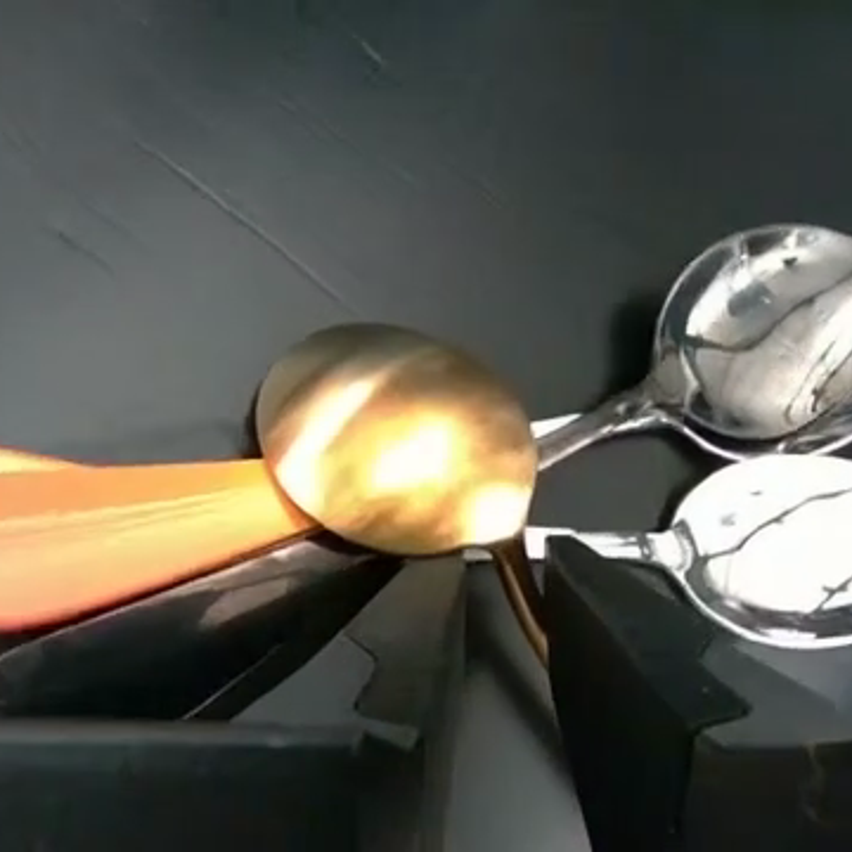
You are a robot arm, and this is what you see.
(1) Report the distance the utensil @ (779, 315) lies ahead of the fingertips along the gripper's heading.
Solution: about 35 mm
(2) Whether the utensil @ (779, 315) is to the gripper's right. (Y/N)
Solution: Y
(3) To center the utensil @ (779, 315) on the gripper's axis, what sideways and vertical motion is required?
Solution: right 51 mm; up 29 mm
